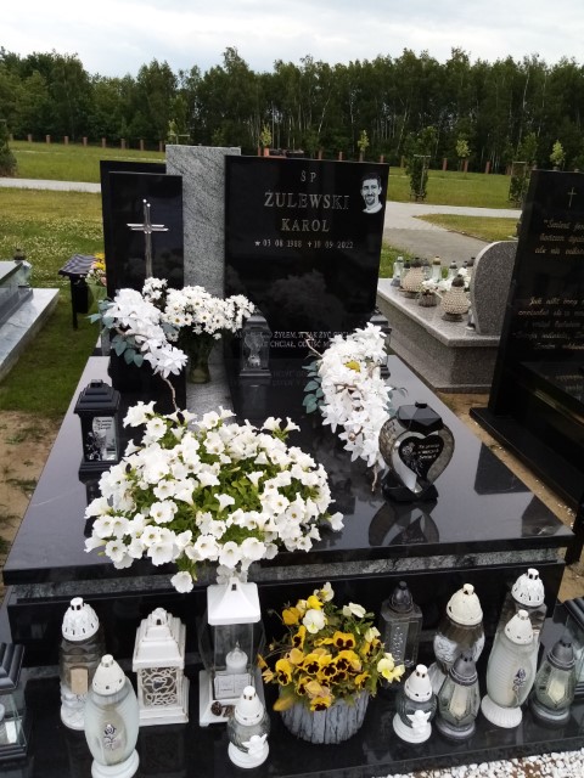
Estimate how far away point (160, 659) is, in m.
1.381
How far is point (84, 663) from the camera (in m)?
1.366
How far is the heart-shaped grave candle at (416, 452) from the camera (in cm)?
184.3
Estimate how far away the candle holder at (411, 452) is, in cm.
184.3
